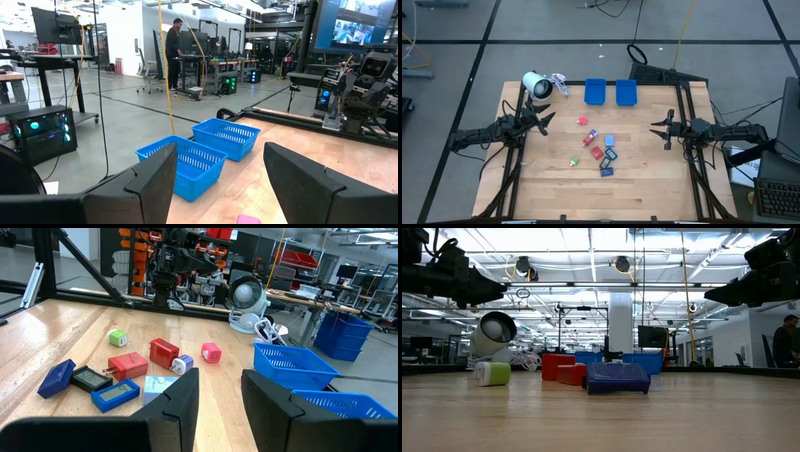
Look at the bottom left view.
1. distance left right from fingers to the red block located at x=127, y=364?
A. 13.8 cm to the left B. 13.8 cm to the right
A
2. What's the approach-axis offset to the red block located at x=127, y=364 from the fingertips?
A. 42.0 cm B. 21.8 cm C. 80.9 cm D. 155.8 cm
B
